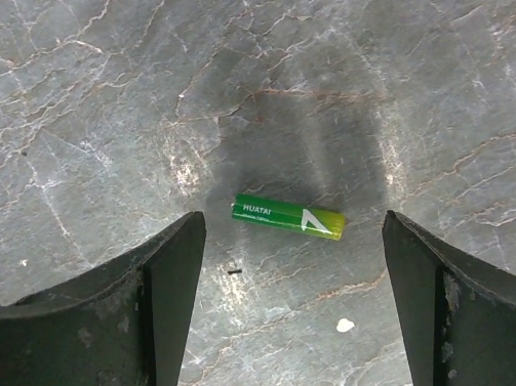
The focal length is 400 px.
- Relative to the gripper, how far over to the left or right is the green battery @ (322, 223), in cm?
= 1.1 to the right
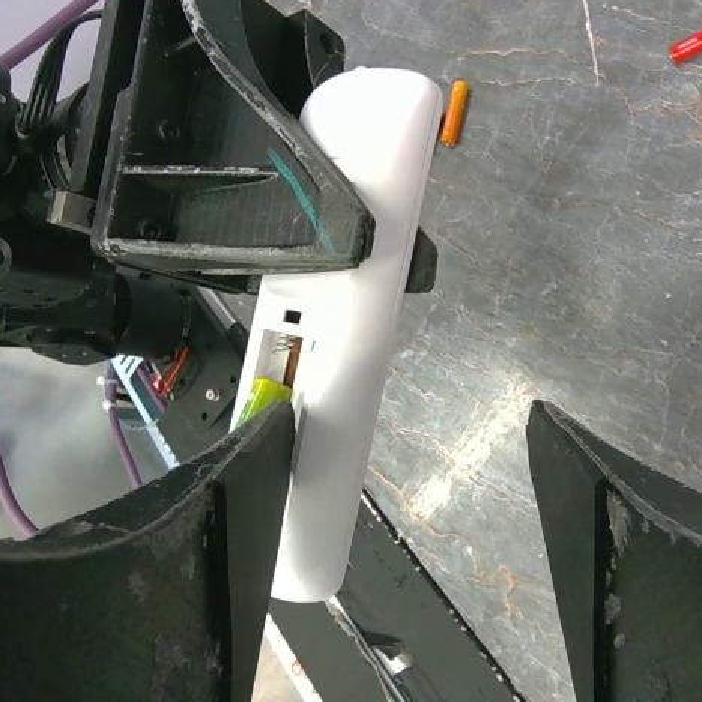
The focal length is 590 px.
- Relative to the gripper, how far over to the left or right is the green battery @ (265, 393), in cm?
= 3.7 to the left
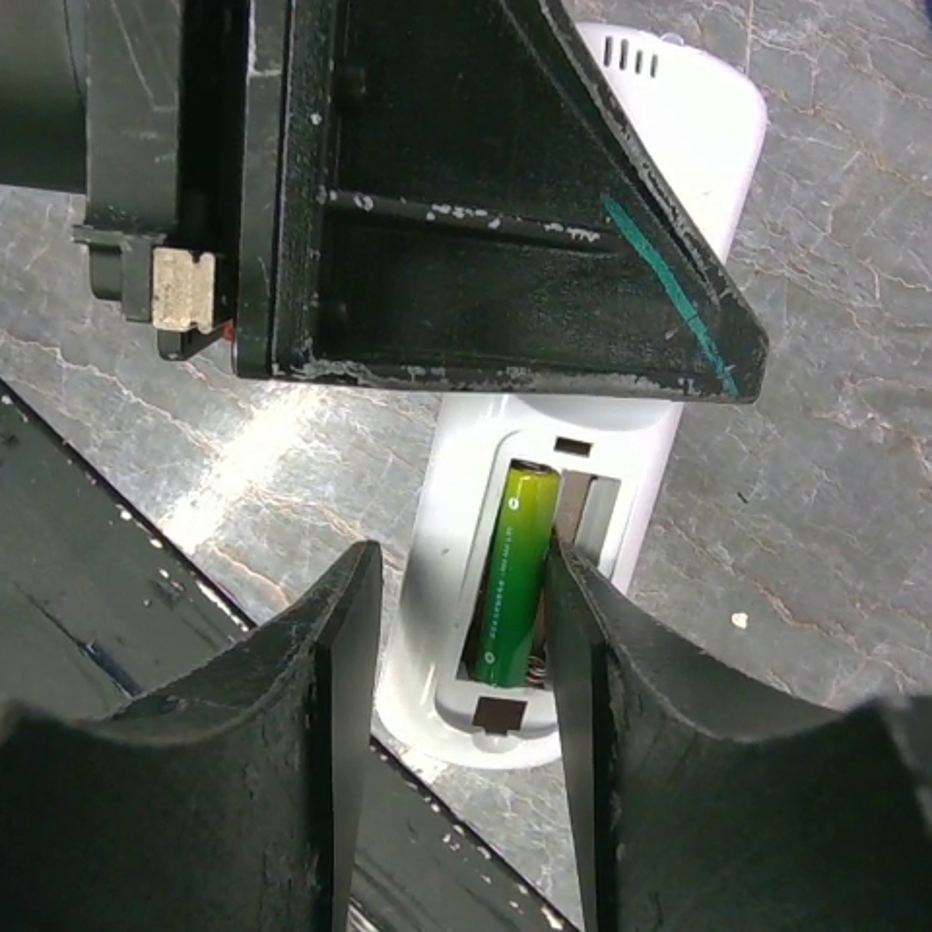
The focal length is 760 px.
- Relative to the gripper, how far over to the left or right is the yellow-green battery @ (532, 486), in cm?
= 1.3 to the right
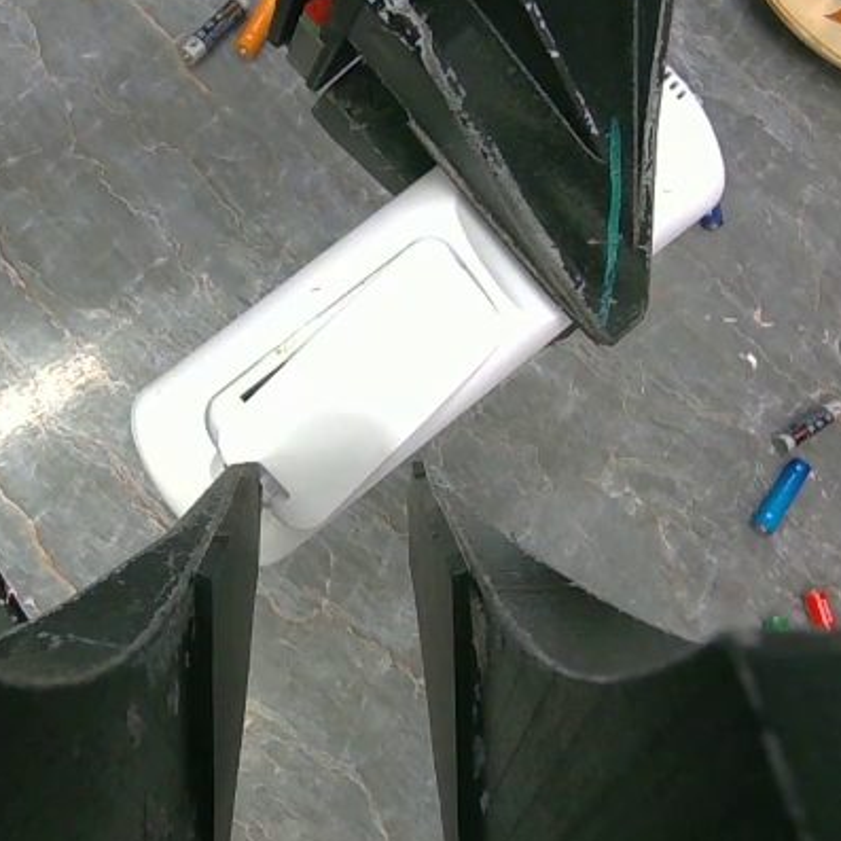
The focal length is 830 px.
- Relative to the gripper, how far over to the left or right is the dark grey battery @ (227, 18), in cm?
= 4.9 to the left
